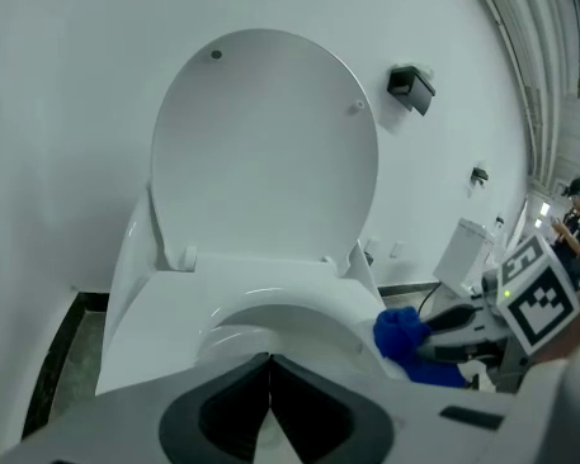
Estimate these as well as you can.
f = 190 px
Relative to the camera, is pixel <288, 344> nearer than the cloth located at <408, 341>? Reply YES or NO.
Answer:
NO
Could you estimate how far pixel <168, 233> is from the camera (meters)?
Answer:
0.239 m
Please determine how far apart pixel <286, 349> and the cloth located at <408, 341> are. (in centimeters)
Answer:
21.2 cm
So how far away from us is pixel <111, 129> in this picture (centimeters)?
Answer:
36.0 cm
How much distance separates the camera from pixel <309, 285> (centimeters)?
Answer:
28.6 cm
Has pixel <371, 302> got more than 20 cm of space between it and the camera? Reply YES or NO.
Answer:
YES
